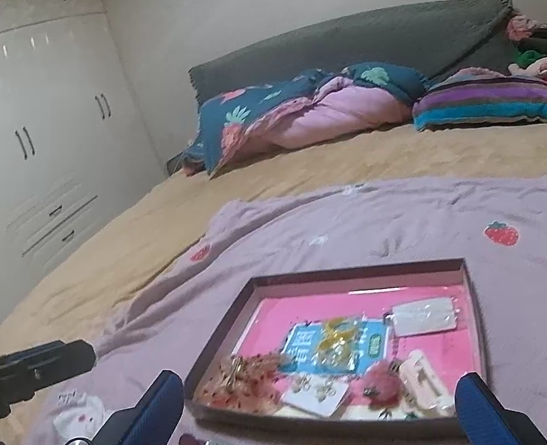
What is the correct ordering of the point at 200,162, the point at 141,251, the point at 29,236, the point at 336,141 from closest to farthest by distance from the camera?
the point at 141,251 → the point at 336,141 → the point at 200,162 → the point at 29,236

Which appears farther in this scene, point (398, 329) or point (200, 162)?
point (200, 162)

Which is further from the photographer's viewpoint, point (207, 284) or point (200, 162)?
point (200, 162)

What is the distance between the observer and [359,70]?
4.375ft

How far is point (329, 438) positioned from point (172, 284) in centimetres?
43.9

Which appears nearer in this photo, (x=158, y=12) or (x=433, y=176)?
(x=433, y=176)

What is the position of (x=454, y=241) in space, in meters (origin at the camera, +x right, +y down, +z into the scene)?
(0.273, 0.021, 0.477)

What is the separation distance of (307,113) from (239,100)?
32.2 centimetres

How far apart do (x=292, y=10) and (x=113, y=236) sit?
1.860 metres

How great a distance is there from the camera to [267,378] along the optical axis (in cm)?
33.3

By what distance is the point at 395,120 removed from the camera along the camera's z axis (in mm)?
1331

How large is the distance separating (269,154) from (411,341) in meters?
1.282

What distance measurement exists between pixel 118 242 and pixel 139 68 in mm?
2176

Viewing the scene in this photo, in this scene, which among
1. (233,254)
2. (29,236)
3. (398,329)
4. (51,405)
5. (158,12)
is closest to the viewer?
(398,329)

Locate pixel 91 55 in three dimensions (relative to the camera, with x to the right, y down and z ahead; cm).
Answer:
(-156.7, -146.5, 241.1)

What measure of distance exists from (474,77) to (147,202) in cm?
151.0

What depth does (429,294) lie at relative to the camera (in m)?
0.396

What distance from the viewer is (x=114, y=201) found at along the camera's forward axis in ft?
8.379

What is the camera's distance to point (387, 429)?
0.233 metres

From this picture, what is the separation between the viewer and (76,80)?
229.0cm

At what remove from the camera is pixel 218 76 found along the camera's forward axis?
2.310m

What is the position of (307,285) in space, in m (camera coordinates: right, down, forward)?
(0.047, 0.089, 0.481)

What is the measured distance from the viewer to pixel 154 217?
1259mm
